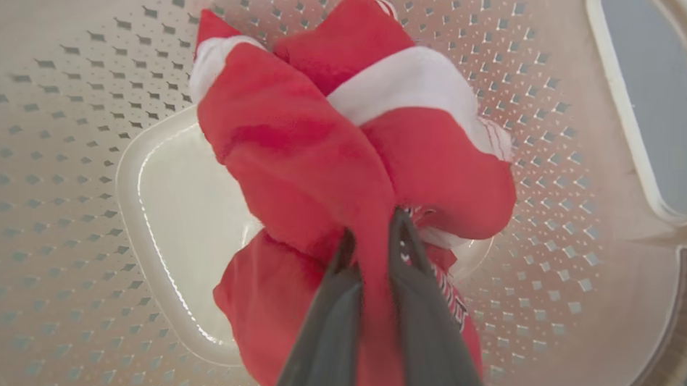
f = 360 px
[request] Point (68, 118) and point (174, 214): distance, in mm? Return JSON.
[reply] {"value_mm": 98}
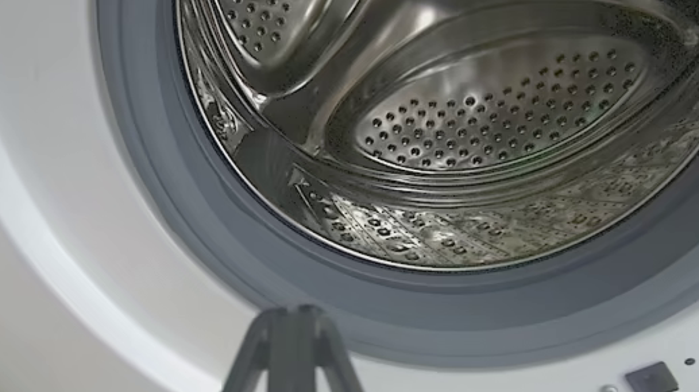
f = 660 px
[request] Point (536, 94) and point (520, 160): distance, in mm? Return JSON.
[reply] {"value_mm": 76}
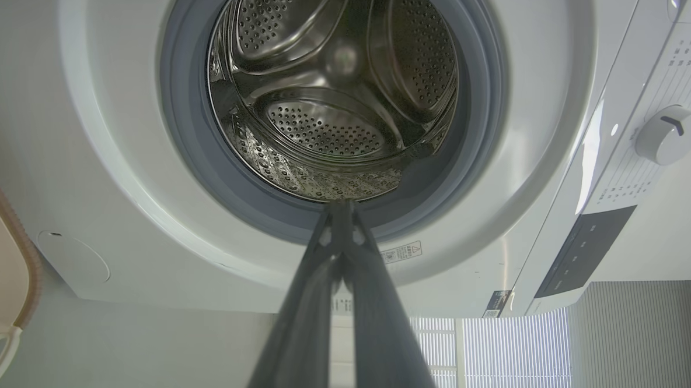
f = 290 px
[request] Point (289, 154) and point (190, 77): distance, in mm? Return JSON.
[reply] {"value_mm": 435}
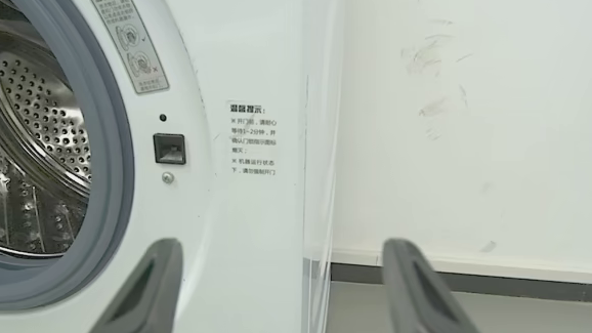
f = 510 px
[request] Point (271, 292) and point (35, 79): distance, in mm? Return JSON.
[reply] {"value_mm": 590}
